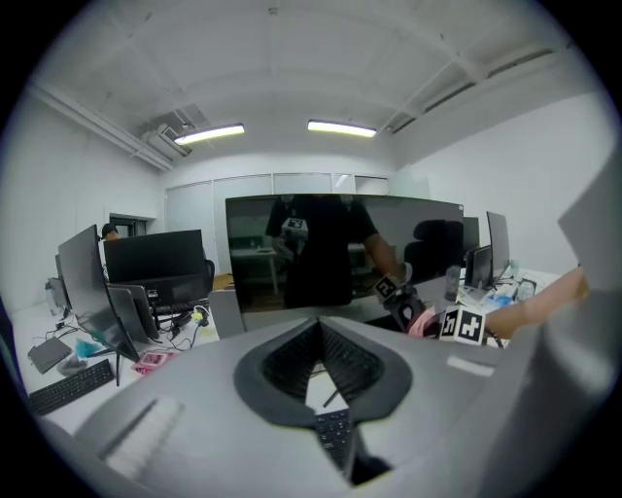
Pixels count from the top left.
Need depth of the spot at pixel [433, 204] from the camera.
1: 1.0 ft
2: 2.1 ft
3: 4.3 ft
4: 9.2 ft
1

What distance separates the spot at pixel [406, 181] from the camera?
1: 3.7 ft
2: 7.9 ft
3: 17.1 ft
2

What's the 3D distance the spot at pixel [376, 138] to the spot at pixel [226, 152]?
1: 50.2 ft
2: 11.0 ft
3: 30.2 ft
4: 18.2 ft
2

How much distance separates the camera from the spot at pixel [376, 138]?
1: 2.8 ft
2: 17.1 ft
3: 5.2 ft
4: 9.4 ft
4

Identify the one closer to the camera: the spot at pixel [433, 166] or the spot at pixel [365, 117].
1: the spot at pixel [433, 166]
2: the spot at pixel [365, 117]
1

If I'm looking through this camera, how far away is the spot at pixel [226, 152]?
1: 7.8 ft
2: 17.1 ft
1

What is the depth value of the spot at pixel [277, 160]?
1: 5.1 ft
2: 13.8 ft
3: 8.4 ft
3

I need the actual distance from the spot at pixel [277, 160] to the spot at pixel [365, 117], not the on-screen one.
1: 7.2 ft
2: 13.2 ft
1

